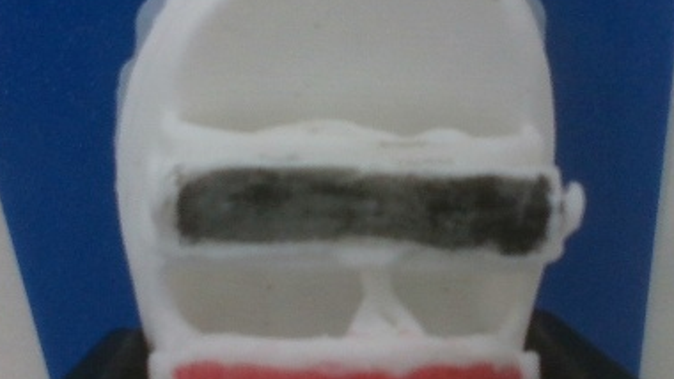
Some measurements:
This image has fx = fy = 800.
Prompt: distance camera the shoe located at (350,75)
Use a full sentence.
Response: From where the picture was taken, the shoe located at (350,75) is about 9.0 centimetres away.

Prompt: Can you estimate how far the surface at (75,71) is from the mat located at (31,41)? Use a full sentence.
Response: The direct distance between the mat located at (31,41) and the surface at (75,71) works out to 0.7 centimetres.

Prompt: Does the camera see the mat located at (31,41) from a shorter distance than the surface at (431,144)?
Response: no

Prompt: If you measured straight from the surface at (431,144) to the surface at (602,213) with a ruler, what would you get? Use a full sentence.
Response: Measured in 3D, the distance from the surface at (431,144) to the surface at (602,213) is 6.1 centimetres.

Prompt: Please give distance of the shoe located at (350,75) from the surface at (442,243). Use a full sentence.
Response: The real-world distance between the shoe located at (350,75) and the surface at (442,243) is approximately 2.1 centimetres.

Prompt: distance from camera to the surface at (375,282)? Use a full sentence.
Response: Seen from the camera, the surface at (375,282) lies at a depth of 8.8 centimetres.

